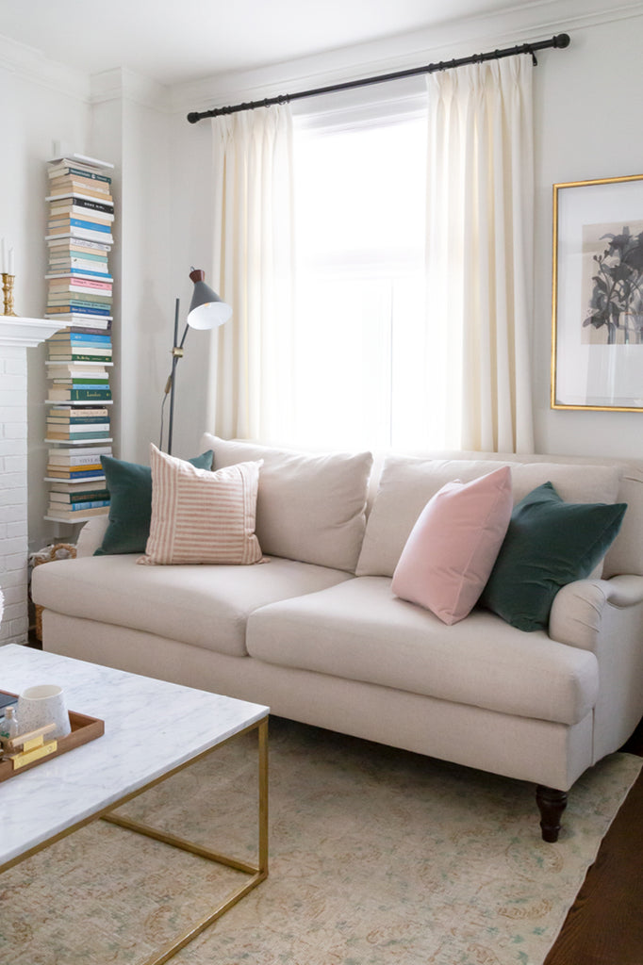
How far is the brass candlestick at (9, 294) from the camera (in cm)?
357.6
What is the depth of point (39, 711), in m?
1.739
